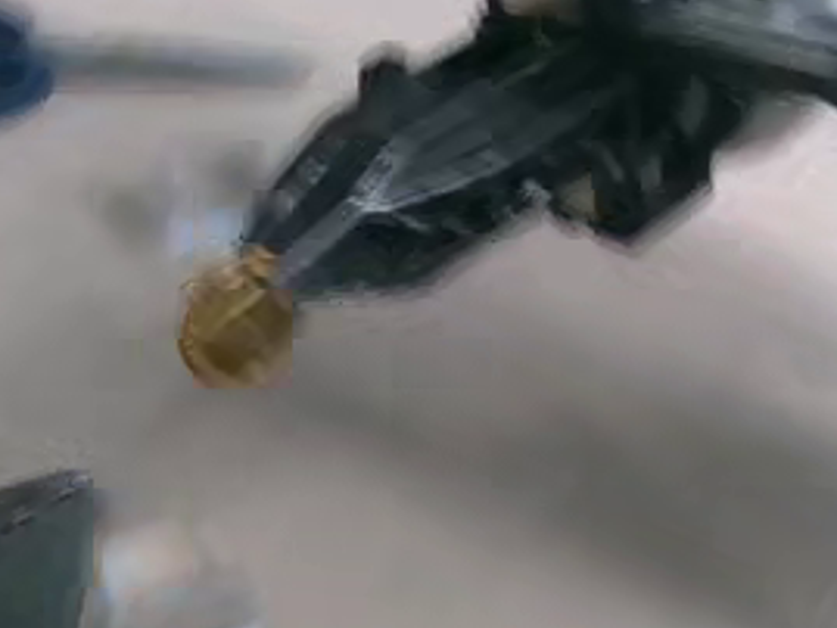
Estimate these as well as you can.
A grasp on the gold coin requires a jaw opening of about 17 millimeters.
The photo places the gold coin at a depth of 191 millimeters.
